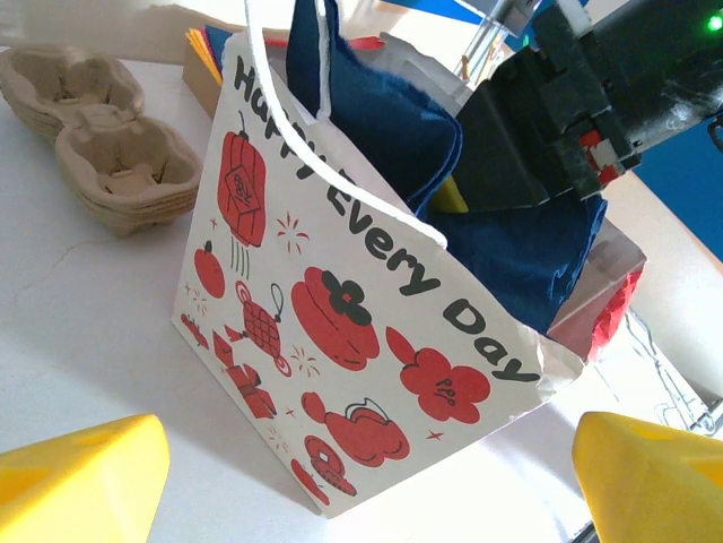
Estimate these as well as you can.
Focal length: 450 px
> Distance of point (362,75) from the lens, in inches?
Around 6.3 in.
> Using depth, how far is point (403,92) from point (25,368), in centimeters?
Around 32.9 cm.
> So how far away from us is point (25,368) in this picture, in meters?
Around 0.315 m.
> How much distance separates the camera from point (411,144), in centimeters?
Around 17.2 cm.
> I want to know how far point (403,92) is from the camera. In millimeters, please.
Around 161 mm.
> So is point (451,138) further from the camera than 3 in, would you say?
Yes.
